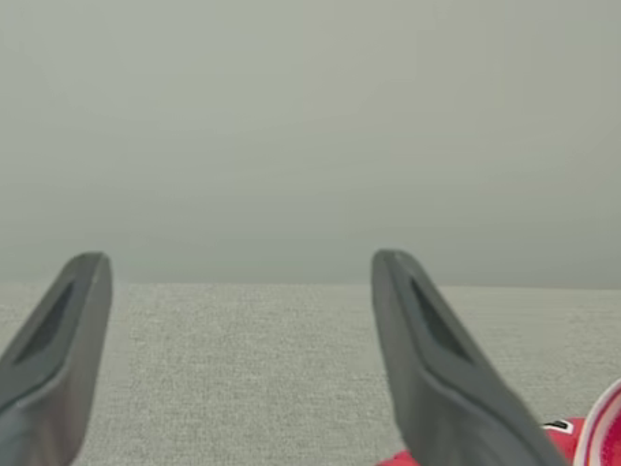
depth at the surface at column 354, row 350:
414 mm.
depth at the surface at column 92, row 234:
717 mm.
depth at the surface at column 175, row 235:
723 mm.
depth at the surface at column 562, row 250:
752 mm.
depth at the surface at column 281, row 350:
407 mm.
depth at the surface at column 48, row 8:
609 mm.
